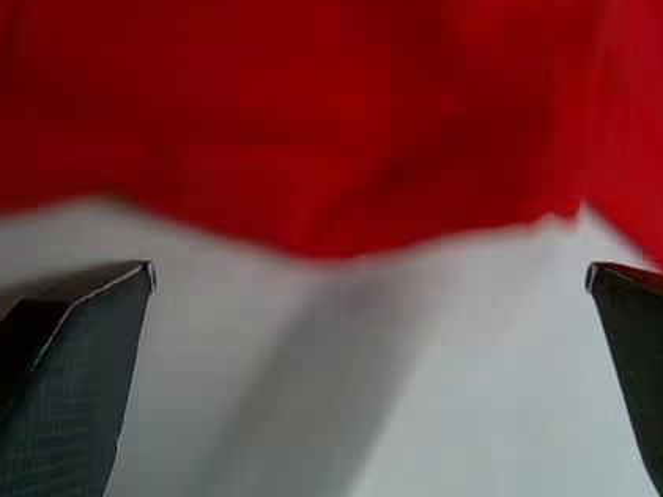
does the surface at [103, 208] sit closer to the lens than the surface at [325, 331] does
Yes.

Range to the surface at [125, 406]?
91 mm.

I wonder if the surface at [337, 327] is further away from the camera than the surface at [79, 427].
Yes.

How far off is the surface at [125, 406] from the surface at [325, 331]?
40 mm.

